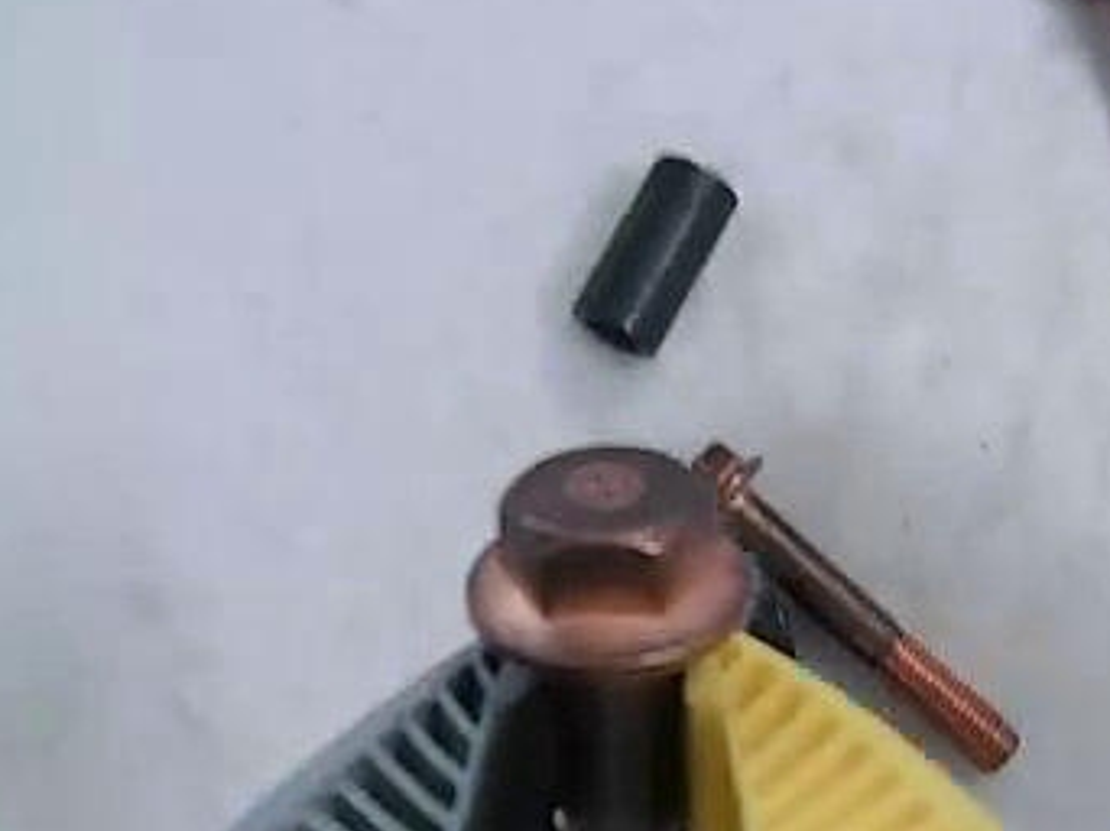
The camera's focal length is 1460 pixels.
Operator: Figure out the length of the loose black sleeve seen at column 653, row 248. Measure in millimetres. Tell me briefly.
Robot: That's around 38 millimeters.
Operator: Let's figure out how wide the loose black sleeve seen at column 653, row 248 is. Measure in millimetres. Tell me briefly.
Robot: 18 millimeters or so.
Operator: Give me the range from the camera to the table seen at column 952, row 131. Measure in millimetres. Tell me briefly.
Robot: Roughly 290 millimeters from the viewpoint.
